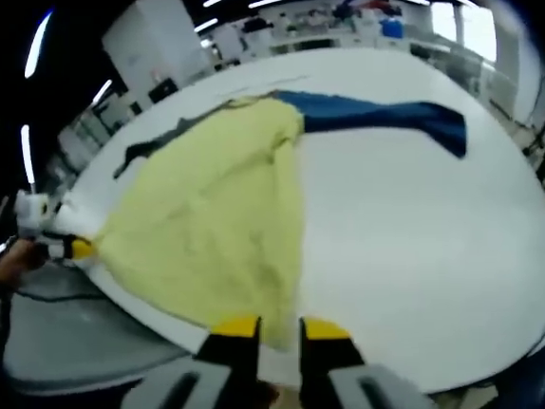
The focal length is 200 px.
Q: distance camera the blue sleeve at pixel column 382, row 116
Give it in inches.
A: 8.8
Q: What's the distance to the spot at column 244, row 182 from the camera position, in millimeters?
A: 219
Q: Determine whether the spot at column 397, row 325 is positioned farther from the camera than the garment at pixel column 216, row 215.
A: No.
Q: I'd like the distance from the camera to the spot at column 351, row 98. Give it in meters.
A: 0.296
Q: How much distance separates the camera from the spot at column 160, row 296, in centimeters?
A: 15.7
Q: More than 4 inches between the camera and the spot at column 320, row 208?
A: Yes.
